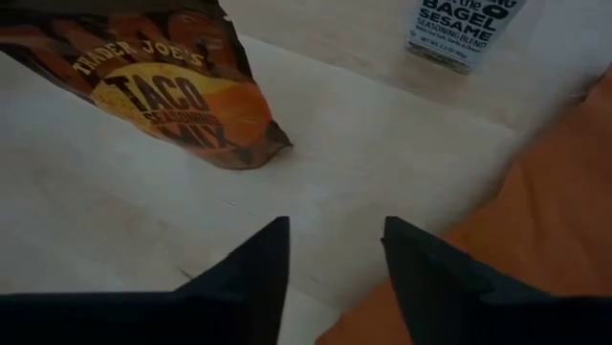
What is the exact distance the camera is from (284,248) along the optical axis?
89 mm

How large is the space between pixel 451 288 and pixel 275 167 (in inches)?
5.30

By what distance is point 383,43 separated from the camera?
187 millimetres

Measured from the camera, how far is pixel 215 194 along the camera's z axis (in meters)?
0.190

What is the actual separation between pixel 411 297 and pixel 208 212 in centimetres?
13.8

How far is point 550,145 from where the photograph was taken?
0.156m

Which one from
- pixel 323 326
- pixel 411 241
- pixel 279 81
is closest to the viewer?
pixel 411 241

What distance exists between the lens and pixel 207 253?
18.6 cm

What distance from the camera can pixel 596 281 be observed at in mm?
143

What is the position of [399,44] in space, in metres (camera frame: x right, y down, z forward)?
(0.054, -0.077, 0.185)

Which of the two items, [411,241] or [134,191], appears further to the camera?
[134,191]

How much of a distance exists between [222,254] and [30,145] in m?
0.163

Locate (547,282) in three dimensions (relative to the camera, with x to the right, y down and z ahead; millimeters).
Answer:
(114, 52, 147)

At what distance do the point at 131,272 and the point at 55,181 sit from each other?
8.5 centimetres

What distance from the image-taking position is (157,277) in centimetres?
18.8

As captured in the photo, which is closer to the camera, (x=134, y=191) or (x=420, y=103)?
(x=420, y=103)

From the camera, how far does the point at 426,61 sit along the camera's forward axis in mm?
181
